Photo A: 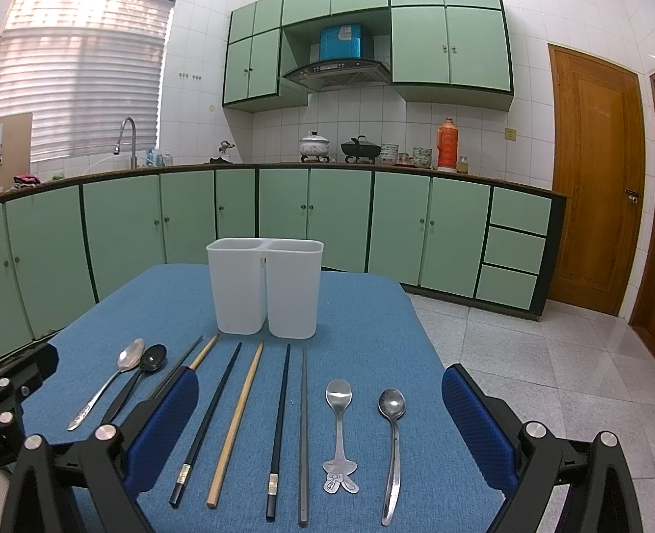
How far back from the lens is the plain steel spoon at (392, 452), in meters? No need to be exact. Roughly 0.2 metres.
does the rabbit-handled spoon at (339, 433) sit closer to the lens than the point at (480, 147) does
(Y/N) Y.
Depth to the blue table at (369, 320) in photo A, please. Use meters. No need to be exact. Roughly 0.5 metres.
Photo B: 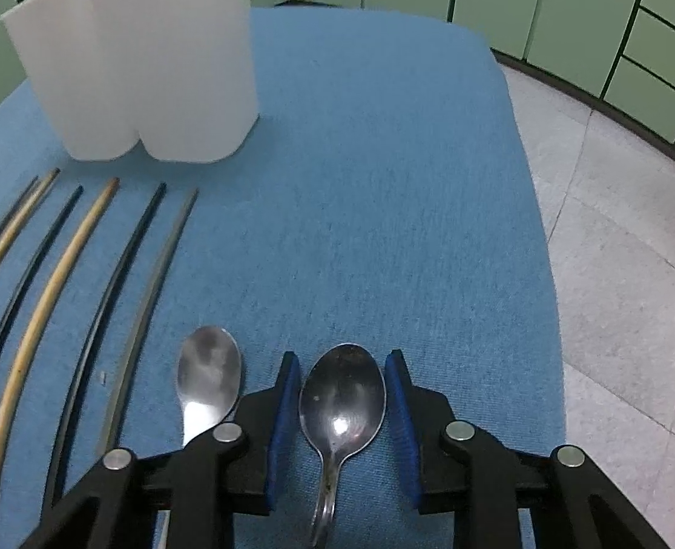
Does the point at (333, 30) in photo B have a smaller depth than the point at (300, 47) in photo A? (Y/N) Y.
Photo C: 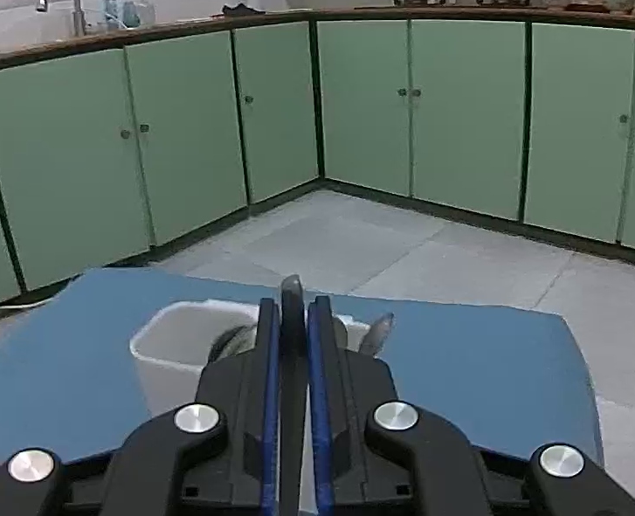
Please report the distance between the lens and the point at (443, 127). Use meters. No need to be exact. Roughly 1.9 metres.
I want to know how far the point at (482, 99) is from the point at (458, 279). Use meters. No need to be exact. Roughly 0.6 metres.
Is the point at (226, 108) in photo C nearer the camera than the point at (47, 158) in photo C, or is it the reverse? The point at (47, 158) in photo C.
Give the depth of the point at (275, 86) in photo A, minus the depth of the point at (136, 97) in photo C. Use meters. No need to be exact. 0.5 metres.
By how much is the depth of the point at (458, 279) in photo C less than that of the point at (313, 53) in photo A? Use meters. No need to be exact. 0.7 metres.
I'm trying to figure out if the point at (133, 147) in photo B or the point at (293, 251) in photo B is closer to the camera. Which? The point at (293, 251) in photo B.
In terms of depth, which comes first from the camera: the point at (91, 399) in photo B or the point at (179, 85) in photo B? The point at (91, 399) in photo B.
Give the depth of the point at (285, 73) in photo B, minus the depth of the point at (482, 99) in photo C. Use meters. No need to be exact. -1.5 metres.
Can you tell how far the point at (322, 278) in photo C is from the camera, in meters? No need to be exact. Roughly 1.7 metres.
